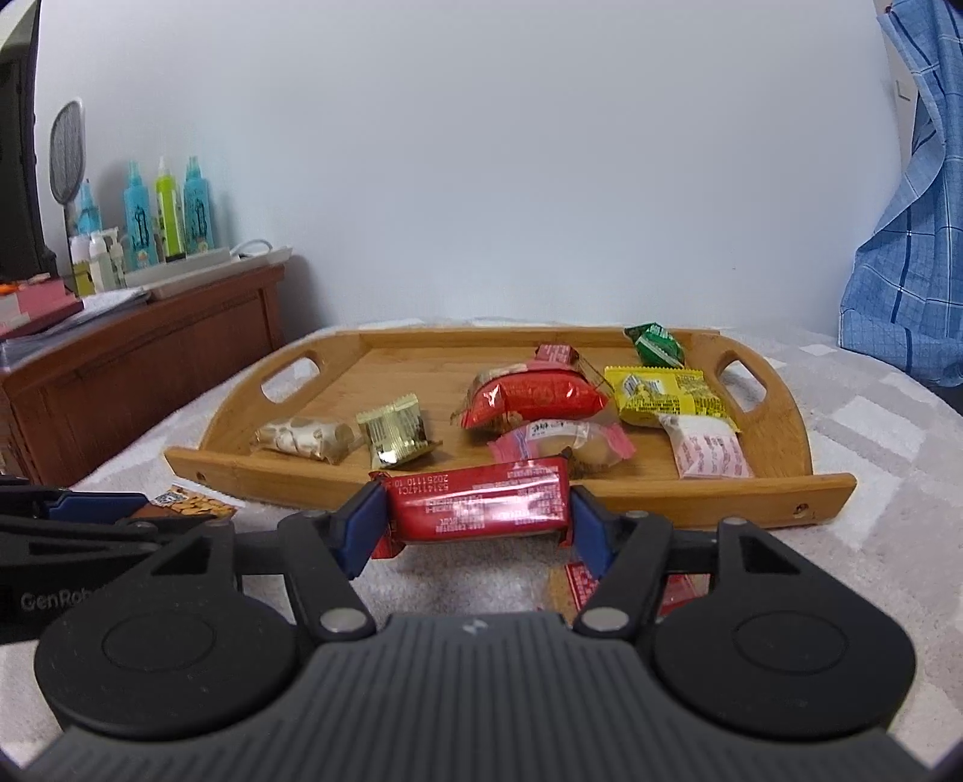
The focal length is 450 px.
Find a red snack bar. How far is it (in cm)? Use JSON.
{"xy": [482, 500], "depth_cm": 13.5}
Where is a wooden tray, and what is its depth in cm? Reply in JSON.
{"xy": [693, 488], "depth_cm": 16.9}
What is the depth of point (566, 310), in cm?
64.3
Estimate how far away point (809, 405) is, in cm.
28.1
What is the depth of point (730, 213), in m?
0.534
